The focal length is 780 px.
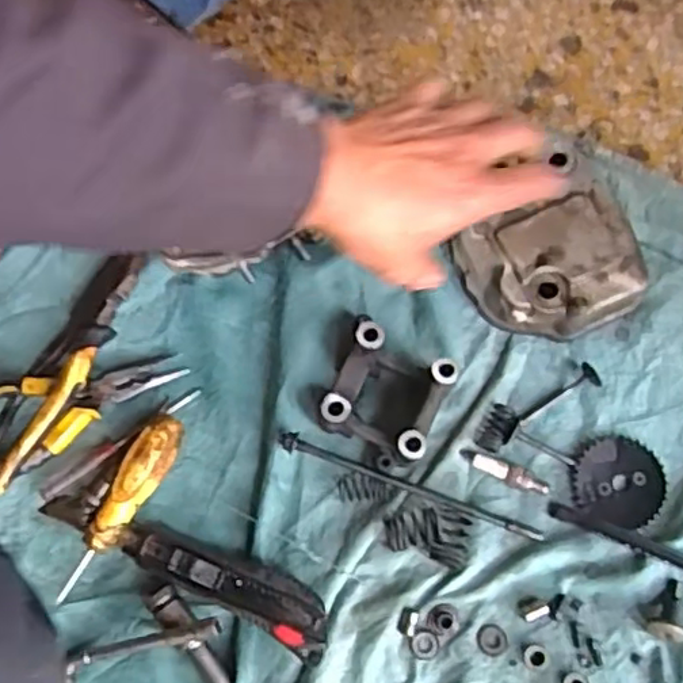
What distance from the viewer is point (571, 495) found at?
20.44 inches

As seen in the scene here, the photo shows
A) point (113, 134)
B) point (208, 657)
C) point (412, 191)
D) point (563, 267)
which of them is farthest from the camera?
point (563, 267)

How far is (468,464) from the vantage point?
527mm

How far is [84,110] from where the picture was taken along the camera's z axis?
0.955ft

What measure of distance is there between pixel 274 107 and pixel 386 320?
227 mm

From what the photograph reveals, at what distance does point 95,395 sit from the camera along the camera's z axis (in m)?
0.534

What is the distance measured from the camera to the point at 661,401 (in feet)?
1.785

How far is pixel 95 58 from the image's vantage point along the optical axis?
0.290 m

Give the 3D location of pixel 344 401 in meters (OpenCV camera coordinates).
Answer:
(0.002, 0.038, 0.494)

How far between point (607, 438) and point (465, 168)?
0.222 m

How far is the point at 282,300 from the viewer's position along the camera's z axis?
1.824 ft

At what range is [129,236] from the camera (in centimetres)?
34.4

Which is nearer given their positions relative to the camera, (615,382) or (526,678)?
(526,678)

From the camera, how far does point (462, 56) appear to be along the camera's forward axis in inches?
25.23

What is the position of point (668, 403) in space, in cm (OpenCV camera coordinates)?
(22.6, 4.3, 54.4)

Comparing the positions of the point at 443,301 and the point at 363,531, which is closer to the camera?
the point at 363,531

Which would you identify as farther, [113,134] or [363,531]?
[363,531]

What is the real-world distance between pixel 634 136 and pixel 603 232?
132 millimetres

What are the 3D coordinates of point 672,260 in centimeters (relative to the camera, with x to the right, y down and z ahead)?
(24.0, -5.8, 57.5)

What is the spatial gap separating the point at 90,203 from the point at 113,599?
293 millimetres

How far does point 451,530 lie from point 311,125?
0.277 metres

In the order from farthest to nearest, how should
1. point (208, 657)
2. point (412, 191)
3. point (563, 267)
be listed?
point (563, 267) > point (208, 657) > point (412, 191)

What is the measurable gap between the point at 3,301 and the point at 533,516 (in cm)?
40.2
